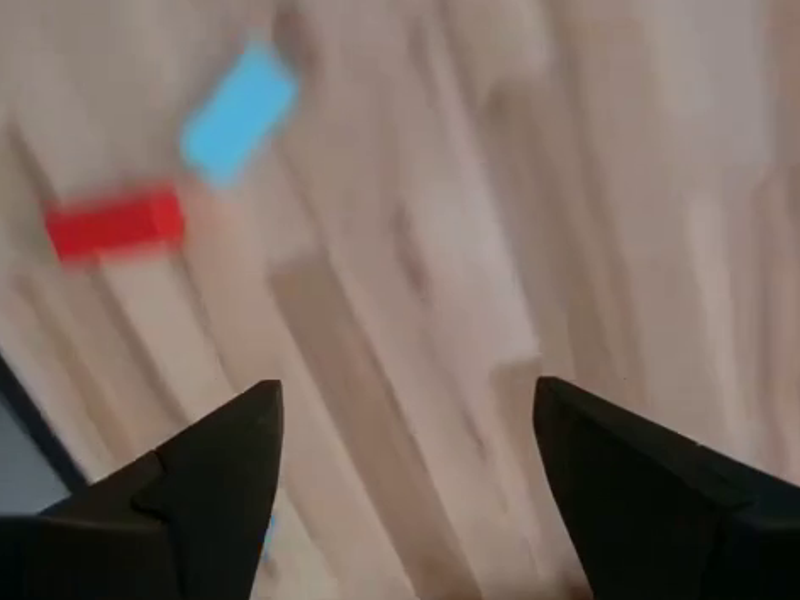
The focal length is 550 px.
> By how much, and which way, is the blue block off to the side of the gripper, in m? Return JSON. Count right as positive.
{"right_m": -0.08}
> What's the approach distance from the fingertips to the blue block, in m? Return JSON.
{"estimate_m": 0.19}
